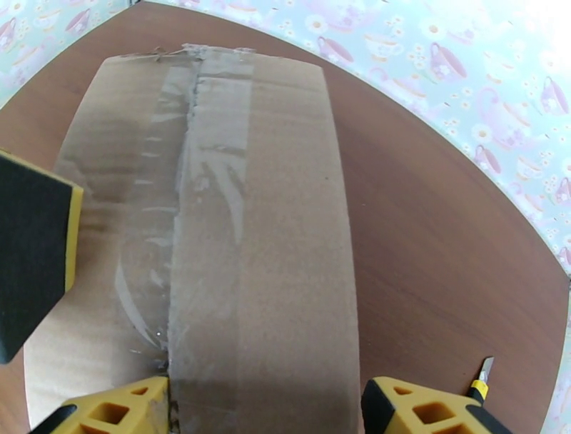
Please tell me the depth of point (163, 28) as seen from the camera. Roughly is fine. Don't use digits.
Thirty-seven centimetres.
Which is more close to camera, point (395, 61) or point (409, 378)?
Point (409, 378).
What depth would a depth sensor at the camera report for point (468, 338)? Roughly is fine. Don't use digits.
Twenty-nine centimetres.
